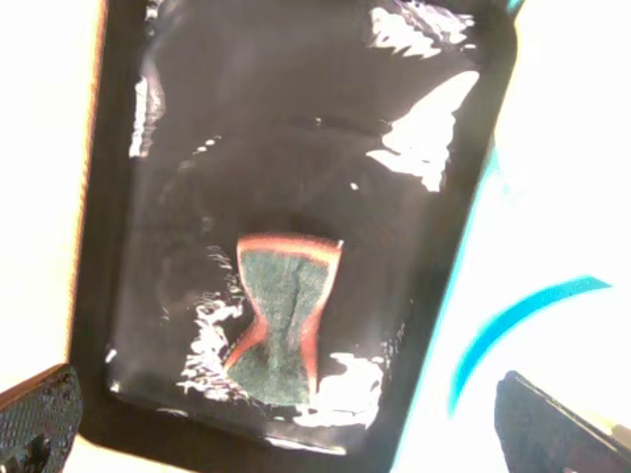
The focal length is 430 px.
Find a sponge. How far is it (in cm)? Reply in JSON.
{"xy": [288, 262], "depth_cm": 22.5}
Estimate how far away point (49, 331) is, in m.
0.278
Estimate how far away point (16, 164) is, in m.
0.257
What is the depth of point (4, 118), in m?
0.252
